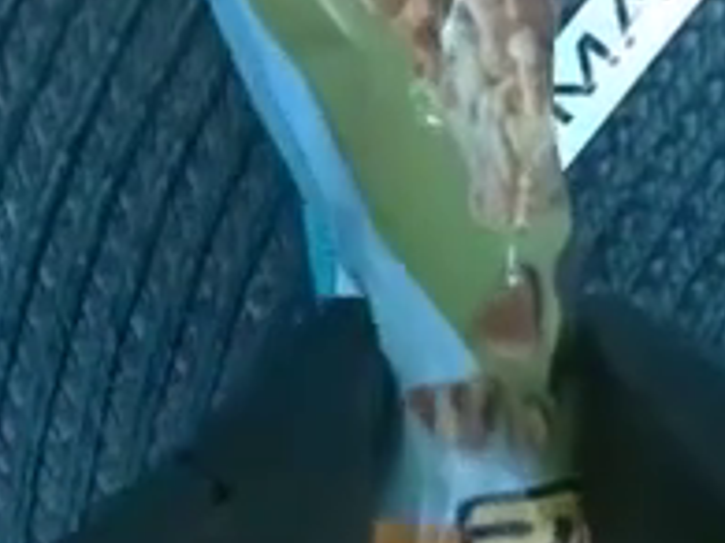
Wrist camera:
dist point (685, 500) to point (9, 377) (inches)	3
camera-to-point (351, 344) distance (inches)	4
estimated depth of point (198, 258) (inches)	5
more distant: point (685, 500) or point (474, 448)	point (474, 448)
farther from lens, point (604, 440) or point (9, 377)	point (9, 377)
point (98, 425) camera depth (inches)	5
real distance point (198, 258) to point (604, 440) (inches)	2
